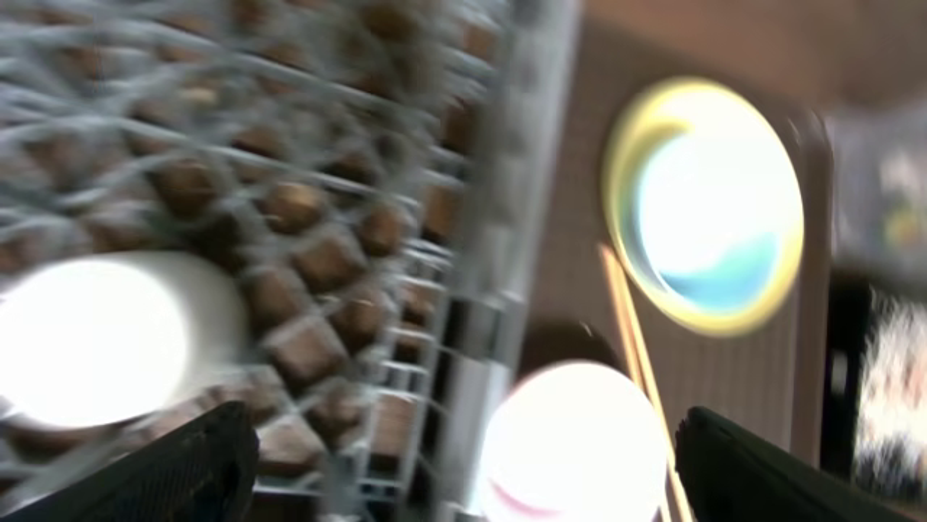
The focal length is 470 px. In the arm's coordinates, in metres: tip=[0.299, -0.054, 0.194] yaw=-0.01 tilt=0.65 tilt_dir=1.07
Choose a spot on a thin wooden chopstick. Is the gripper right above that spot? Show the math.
Thin wooden chopstick: pixel (626, 313)
Spot straight below the gripper: (354, 351)
Offset right in the image ≈ 0.192 m
Offset up in the image ≈ 0.024 m
Image right, in the arm's axes = (cos(yaw), sin(yaw)) = (cos(-0.01), sin(-0.01)) = (1.000, -0.010)
Image up, in the arm's axes = (-sin(yaw), cos(yaw)) = (0.010, 1.000)
Move = offset right × image right + offset up × image up = 0.192 × (1.000, -0.010) + 0.024 × (0.010, 1.000) = (0.192, 0.022) m
Target = tip + move = (0.299, -0.054) + (0.192, 0.022) = (0.491, -0.032) m
Distance to move = √(0.192² + 0.022²) = 0.193 m
Lined up (within 0.02 m)? 0.193 ≥ 0.02, so no
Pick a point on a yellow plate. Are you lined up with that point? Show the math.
Yellow plate: pixel (687, 108)
Spot straight below the gripper: (354, 351)
Offset right in the image ≈ 0.246 m
Offset up in the image ≈ 0.183 m
Image right, in the arm's axes = (cos(yaw), sin(yaw)) = (cos(-0.01), sin(-0.01)) = (1.000, -0.010)
Image up, in the arm's axes = (-sin(yaw), cos(yaw)) = (0.010, 1.000)
Move = offset right × image right + offset up × image up = 0.246 × (1.000, -0.010) + 0.183 × (0.010, 1.000) = (0.248, 0.181) m
Target = tip + move = (0.299, -0.054) + (0.248, 0.181) = (0.547, 0.127) m
Distance to move = √(0.248² + 0.181²) = 0.307 m
Lined up (within 0.02 m)? 0.307 ≥ 0.02, so no
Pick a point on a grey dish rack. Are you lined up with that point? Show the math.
Grey dish rack: pixel (268, 93)
Spot straight below the gripper: (354, 351)
Offset right in the image ≈ -0.054 m
Offset up in the image ≈ 0.148 m
Image right, in the arm's axes = (cos(yaw), sin(yaw)) = (cos(-0.01), sin(-0.01)) = (1.000, -0.010)
Image up, in the arm's axes = (-sin(yaw), cos(yaw)) = (0.010, 1.000)
Move = offset right × image right + offset up × image up = -0.054 × (1.000, -0.010) + 0.148 × (0.010, 1.000) = (-0.053, 0.149) m
Target = tip + move = (0.299, -0.054) + (-0.053, 0.149) = (0.246, 0.095) m
Distance to move = √((-0.053)² + 0.149²) = 0.158 m
Lined up (within 0.02 m)? 0.158 ≥ 0.02, so no
